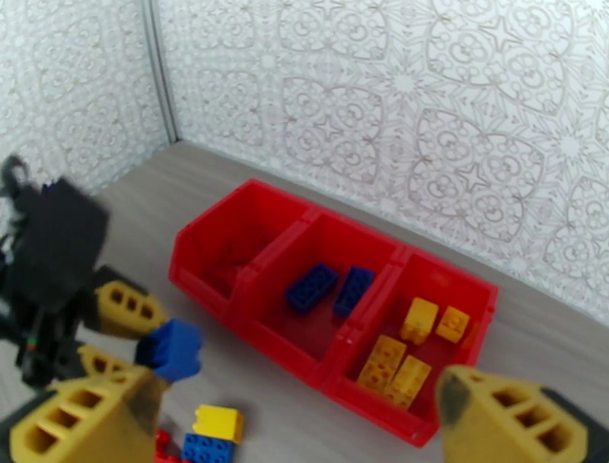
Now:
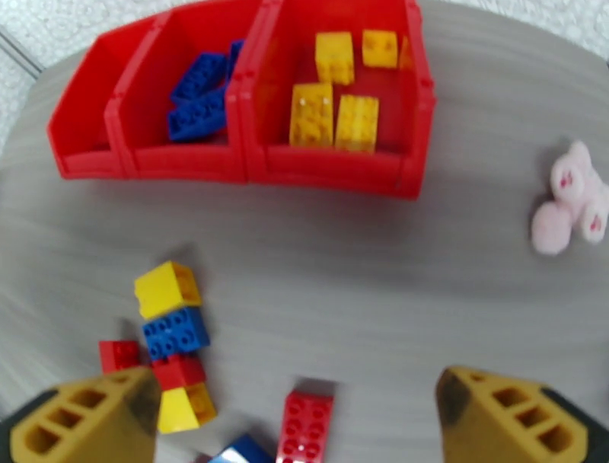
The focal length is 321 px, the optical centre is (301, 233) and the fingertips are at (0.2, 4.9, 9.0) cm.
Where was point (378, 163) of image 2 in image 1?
[408, 420]
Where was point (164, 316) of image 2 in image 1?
[210, 438]
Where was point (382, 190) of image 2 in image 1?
[401, 435]
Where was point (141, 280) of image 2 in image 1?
[206, 407]
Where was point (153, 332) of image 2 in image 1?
[194, 442]
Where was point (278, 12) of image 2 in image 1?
[398, 277]
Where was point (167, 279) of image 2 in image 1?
[228, 419]
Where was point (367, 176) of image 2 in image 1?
[396, 424]
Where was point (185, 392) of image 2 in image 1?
out of view
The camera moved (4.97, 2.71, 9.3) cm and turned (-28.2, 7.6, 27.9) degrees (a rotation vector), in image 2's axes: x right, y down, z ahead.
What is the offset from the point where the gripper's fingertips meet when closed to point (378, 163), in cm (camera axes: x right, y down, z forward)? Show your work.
In image 1: (408, 420)
Lens distortion: too large to triangulate
Depth ≈ 19.6 cm
Right of the camera ≈ 4.9 cm
Down from the camera ≈ -4.5 cm
From the fingertips = (right, down, depth) - fingertips = (4.9, -4.5, 19.6) - (0.2, 4.9, 9.0) = (4.7, -9.4, 10.6) cm
Is that point where the fingertips would close? no
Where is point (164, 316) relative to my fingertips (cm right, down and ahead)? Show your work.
In image 1: (210, 438)
Lens distortion: too large to triangulate
Depth ≈ 22.1 cm
Right of the camera ≈ -10.4 cm
Down from the camera ≈ 6.3 cm
From the fingertips = (right, down, depth) - fingertips = (-10.4, 6.3, 22.1) - (0.2, 4.9, 9.0) = (-10.6, 1.4, 13.1) cm
Is that point where the fingertips would close? no
